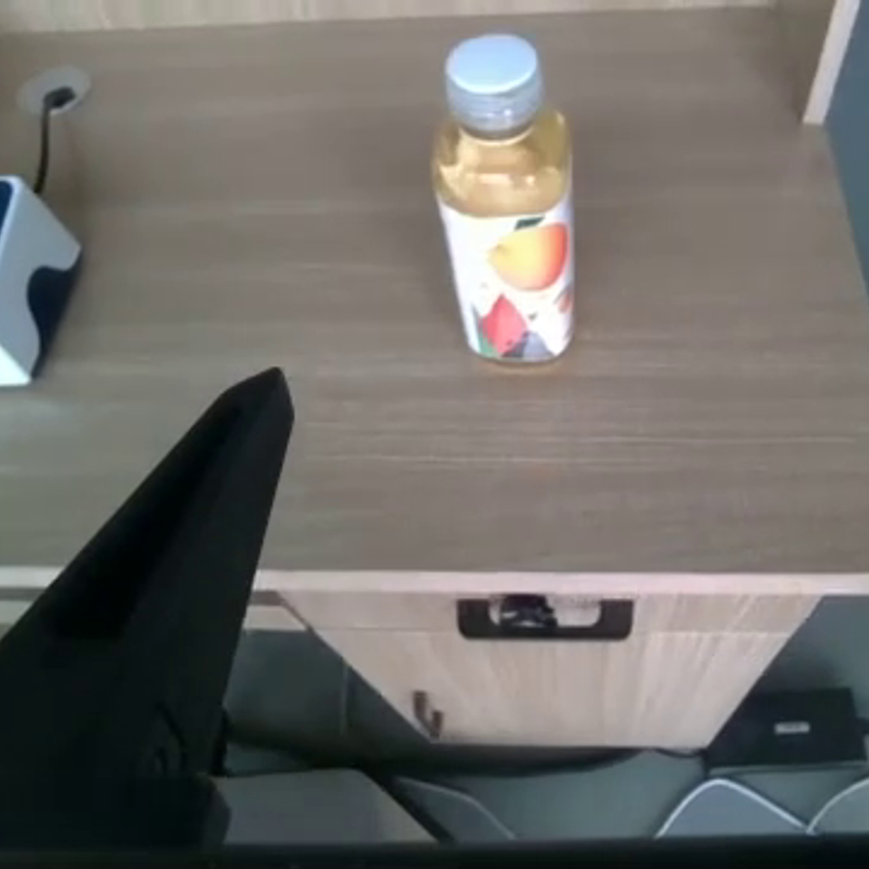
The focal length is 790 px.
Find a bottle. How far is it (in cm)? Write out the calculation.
Location: (500, 143)
Opposite edges: (440, 199), (571, 196)
Size in pixels = √((571 - 440)² + (199 - 196)²) = 131 px
Physical size ≈ 6.0 cm
Distance = focal length × physical size / size in pixels = 790 × 6.0 / 131 = 36.2 cm
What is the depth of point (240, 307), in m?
0.498
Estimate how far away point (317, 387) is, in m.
0.465
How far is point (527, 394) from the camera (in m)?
0.457
